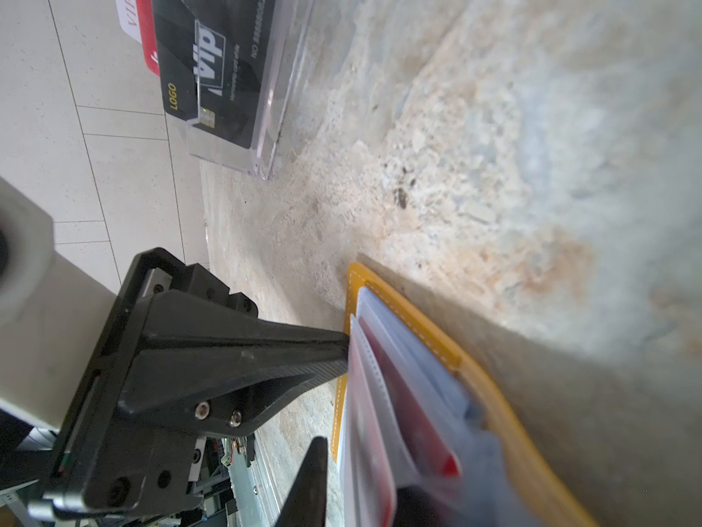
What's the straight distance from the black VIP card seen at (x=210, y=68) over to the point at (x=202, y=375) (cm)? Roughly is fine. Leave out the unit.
15
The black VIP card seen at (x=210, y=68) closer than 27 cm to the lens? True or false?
true
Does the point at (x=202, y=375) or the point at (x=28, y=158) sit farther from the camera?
point at (x=28, y=158)
